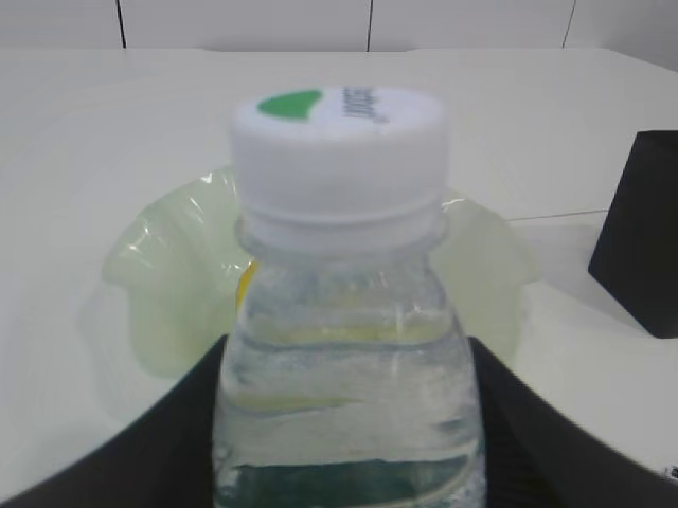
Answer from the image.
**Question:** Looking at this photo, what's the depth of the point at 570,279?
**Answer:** 36 centimeters.

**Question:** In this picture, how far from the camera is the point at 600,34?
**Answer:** 100 centimeters.

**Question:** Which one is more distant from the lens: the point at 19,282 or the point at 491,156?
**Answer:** The point at 491,156.

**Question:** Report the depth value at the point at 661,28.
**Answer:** 102 centimeters.

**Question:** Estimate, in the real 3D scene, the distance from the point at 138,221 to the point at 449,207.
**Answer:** 19 centimeters.

